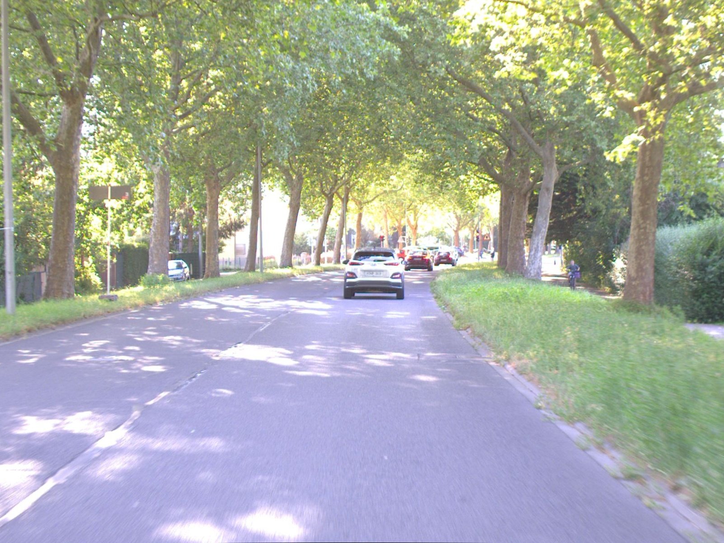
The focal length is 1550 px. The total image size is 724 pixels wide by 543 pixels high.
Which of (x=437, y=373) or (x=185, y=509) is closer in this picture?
(x=185, y=509)

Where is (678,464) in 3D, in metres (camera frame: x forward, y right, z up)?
(9.92, 2.02, -1.22)

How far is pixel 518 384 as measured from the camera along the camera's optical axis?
56.4 ft

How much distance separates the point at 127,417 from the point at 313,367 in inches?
239

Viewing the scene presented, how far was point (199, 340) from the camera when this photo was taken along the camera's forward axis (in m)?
24.4

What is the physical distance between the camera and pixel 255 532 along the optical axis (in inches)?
327

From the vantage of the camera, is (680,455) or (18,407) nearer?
(680,455)

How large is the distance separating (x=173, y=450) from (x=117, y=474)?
3.73 feet

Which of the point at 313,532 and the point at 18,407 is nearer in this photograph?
the point at 313,532

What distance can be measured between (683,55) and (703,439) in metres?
24.6

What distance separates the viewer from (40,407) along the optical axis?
1430cm

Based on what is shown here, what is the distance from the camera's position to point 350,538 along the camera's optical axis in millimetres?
7994

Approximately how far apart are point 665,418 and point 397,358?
421 inches

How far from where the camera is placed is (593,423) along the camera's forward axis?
13.1 meters

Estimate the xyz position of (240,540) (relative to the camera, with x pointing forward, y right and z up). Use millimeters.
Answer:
(8029, -628, -1386)

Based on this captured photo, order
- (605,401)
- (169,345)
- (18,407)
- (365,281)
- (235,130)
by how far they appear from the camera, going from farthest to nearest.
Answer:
(235,130)
(365,281)
(169,345)
(18,407)
(605,401)

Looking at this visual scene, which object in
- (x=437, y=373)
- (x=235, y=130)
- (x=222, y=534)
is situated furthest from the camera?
(x=235, y=130)

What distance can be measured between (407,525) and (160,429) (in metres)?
4.53

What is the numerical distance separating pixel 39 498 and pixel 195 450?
2078mm

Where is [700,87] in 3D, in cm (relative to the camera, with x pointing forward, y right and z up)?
(3353, 730, 395)

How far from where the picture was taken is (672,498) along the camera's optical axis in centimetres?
940

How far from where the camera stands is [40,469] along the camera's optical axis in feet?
34.0

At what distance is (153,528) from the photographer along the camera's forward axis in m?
8.32
